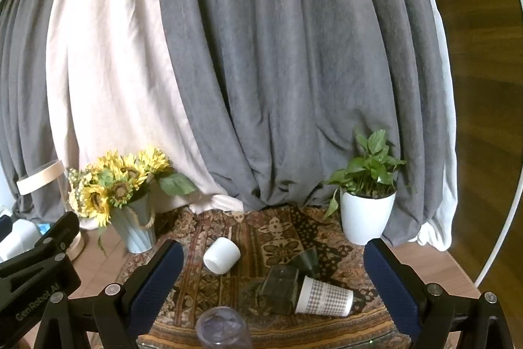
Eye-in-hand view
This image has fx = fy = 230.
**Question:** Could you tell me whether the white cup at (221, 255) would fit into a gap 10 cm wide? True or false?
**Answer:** True

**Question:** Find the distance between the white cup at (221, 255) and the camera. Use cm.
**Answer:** About 45.9 cm

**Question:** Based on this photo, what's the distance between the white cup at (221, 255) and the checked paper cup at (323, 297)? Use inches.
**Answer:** About 9.1 in

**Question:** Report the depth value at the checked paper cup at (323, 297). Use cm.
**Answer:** About 34.0 cm

